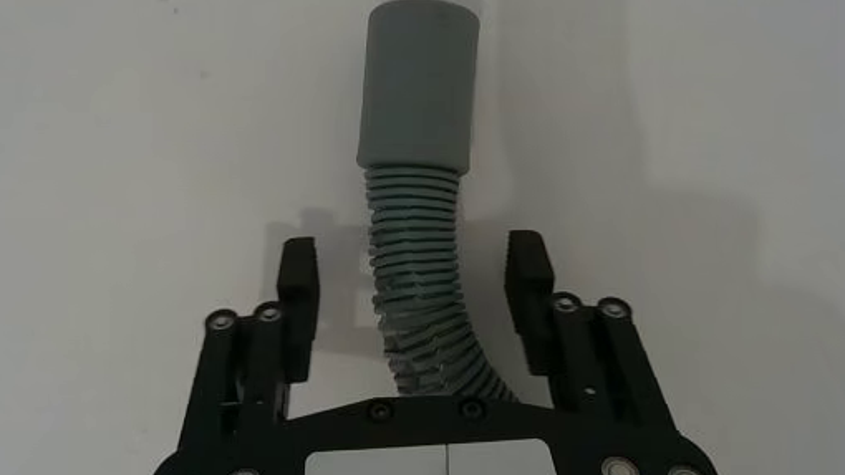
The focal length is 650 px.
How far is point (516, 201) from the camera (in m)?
0.160
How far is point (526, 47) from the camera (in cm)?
16.0
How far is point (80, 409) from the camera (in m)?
0.174
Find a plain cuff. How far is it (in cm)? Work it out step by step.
Location: (420, 85)
Endpoints: (363, 80), (474, 88)
Apparent size = sqrt((474 - 363)^2 + (88 - 80)^2) = 111 px
Actual size: about 2.5 cm
Depth = focal length * actual size / apparent size = 650 * 2.5 / 111 = 14.6 cm
